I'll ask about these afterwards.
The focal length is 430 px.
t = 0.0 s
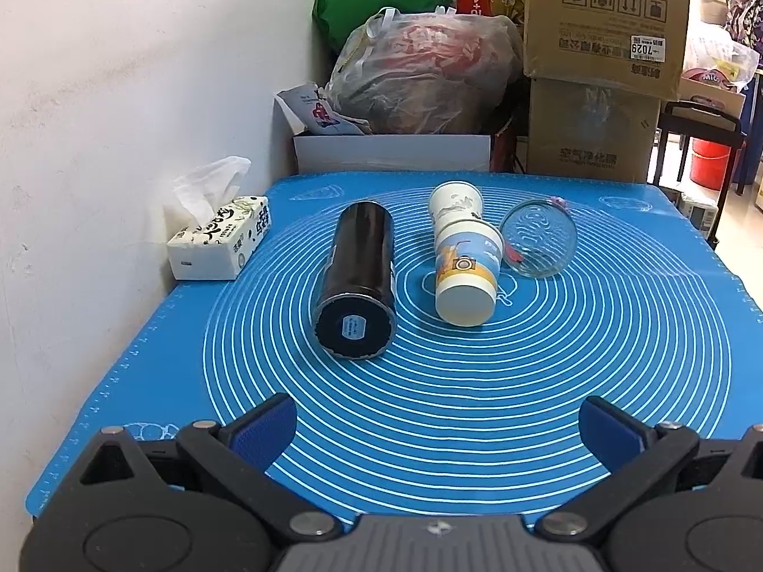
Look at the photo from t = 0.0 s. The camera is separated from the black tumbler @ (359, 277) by 34.5 centimeters.
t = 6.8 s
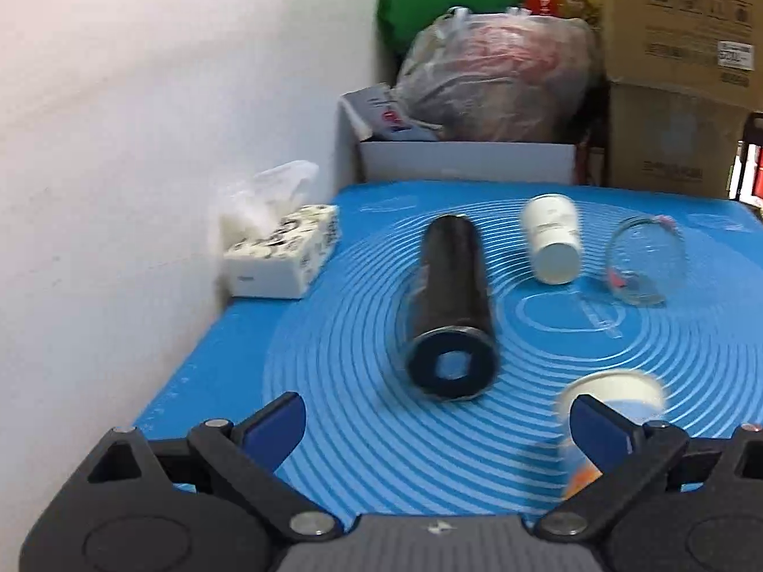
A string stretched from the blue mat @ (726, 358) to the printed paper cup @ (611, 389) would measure 18.0 centimeters.
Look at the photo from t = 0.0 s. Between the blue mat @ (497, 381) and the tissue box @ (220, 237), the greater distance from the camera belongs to the tissue box.
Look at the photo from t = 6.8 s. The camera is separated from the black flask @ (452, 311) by 29.0 centimeters.
